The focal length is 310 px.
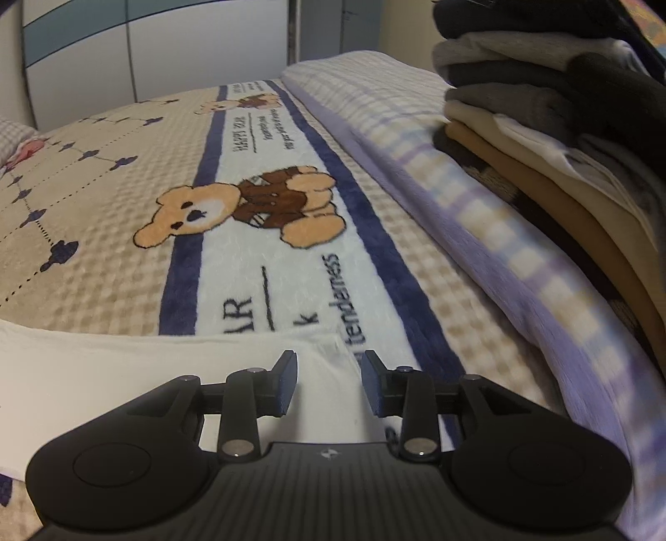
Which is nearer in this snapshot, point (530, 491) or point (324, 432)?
point (530, 491)

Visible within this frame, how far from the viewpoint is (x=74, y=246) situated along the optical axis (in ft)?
0.945

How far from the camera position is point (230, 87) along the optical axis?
972 mm

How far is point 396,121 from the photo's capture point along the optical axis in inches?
14.99

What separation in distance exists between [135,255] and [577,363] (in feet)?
1.301

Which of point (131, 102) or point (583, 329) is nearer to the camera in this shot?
point (583, 329)

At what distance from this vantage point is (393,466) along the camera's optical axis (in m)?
0.049

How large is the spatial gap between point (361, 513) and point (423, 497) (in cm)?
1.1

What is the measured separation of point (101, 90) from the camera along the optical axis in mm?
1122

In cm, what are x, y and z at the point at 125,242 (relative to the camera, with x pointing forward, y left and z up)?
(29.3, 22.9, 4.5)

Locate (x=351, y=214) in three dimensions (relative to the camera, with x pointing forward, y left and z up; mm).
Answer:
(321, -25, 71)

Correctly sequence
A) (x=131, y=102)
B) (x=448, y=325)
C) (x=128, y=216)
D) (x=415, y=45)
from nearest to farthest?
(x=448, y=325), (x=128, y=216), (x=131, y=102), (x=415, y=45)

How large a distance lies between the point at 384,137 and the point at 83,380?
42.0cm

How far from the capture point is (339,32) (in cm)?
259.9

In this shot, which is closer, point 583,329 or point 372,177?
point 583,329

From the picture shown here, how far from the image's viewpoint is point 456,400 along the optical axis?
8.7 centimetres

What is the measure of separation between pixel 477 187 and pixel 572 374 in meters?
0.186

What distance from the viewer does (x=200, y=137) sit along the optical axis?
0.535 meters

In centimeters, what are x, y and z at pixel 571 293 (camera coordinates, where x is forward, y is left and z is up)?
(17.3, -17.5, -0.8)

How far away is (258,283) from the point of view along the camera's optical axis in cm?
25.1

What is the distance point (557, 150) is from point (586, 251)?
0.082 meters

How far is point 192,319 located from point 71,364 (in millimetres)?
120

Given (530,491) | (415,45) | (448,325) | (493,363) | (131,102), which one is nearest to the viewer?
(530,491)
